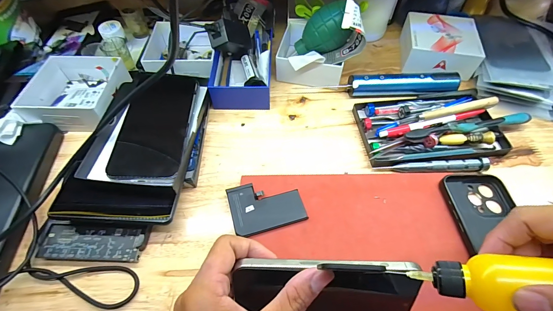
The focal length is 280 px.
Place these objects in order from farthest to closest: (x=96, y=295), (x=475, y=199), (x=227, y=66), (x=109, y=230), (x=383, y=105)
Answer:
(x=227, y=66), (x=383, y=105), (x=475, y=199), (x=109, y=230), (x=96, y=295)

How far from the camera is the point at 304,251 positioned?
0.903ft

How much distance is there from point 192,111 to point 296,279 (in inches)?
9.68

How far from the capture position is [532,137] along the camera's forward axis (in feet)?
1.214

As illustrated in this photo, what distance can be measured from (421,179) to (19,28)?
2.094ft

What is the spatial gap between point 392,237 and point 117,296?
27.2cm

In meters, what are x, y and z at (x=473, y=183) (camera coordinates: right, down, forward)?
(0.230, 0.032, 0.323)

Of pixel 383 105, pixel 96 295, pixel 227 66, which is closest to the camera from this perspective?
pixel 96 295

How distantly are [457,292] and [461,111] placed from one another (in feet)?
0.822

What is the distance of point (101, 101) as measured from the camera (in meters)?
0.353

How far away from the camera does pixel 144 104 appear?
36.4 centimetres

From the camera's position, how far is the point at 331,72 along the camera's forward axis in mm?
399

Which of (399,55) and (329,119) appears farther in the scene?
(399,55)

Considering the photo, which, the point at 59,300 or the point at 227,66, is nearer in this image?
the point at 59,300

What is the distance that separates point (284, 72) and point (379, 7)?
190 millimetres

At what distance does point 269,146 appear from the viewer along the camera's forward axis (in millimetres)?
357

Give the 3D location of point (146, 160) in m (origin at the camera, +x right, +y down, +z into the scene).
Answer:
(-0.141, 0.005, 0.301)

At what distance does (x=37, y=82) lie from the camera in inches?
14.77

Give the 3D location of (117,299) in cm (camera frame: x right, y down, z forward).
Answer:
(-14.8, 13.3, 25.8)

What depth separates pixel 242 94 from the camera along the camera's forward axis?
38.8cm

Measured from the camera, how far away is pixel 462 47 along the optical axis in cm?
40.7

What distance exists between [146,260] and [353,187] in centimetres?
23.3
